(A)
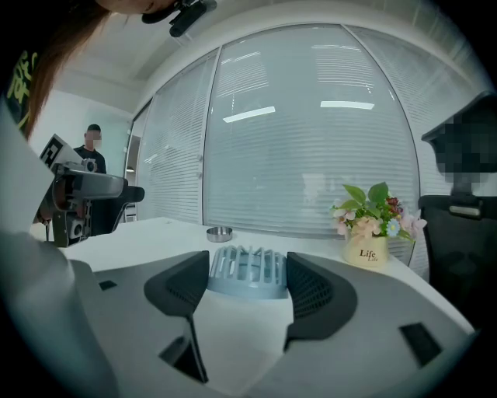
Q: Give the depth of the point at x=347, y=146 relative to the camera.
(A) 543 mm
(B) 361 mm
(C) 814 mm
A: B
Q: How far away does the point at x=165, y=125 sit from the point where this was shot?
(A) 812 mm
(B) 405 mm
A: A
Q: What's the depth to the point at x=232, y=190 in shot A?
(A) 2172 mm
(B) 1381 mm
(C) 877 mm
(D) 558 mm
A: D
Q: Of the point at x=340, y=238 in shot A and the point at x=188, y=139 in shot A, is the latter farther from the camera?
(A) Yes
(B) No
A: A
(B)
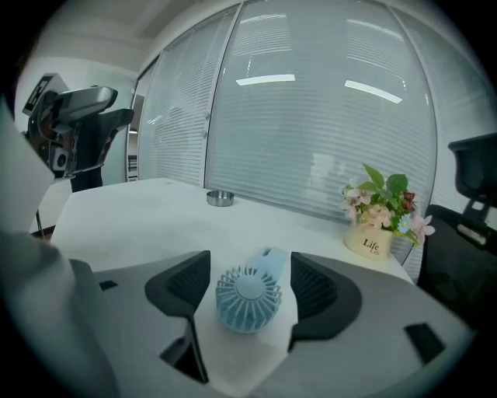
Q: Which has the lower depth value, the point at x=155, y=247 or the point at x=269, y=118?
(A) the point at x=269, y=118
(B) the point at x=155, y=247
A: B
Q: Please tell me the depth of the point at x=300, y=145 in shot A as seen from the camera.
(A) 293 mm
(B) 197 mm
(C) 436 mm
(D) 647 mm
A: C
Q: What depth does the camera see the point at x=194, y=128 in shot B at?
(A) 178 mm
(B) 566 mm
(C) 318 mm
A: B
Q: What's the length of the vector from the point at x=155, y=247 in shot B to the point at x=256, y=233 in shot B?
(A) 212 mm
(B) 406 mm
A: A
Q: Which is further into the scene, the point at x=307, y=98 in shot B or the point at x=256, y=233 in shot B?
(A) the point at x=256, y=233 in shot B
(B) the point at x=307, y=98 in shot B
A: B
